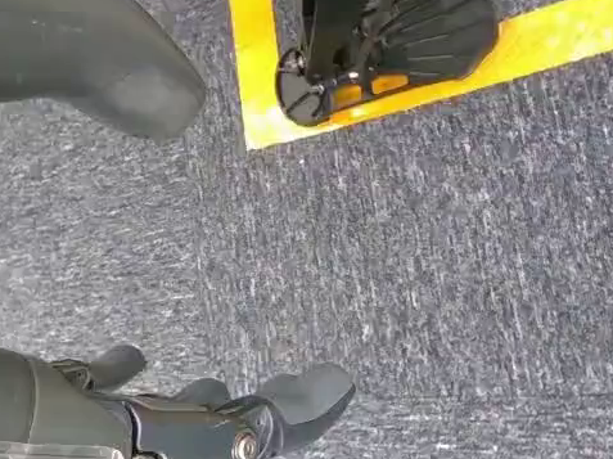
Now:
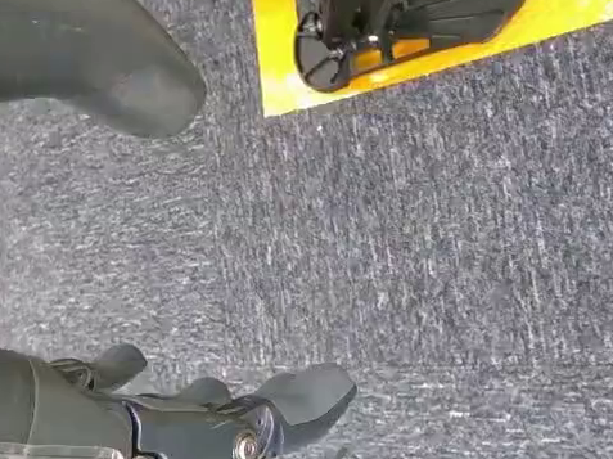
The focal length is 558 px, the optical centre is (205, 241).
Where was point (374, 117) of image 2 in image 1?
[355, 151]
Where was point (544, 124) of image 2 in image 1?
[520, 158]
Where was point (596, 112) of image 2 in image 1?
[570, 148]
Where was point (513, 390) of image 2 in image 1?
[498, 421]
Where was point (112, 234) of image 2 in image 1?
[93, 266]
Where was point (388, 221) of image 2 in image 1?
[371, 253]
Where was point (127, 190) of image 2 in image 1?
[109, 222]
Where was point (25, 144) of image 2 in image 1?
[4, 176]
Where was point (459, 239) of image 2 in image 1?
[441, 271]
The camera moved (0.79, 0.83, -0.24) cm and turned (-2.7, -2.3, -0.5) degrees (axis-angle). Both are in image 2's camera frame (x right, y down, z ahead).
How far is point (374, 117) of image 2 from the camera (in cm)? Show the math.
Match in image 1: (355, 151)
Lens distortion: small
Corrected for the turn = (355, 151) rotated by (2.7, 2.3, 0.5) degrees = (382, 124)
Shift in x = 382 - 374 = 8 px, too small to triangulate
Depth by eye ≈ 60.4 cm
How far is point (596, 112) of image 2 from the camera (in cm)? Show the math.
Match in image 1: (570, 148)
Lens distortion: too large to triangulate
Depth by eye ≈ 48.5 cm
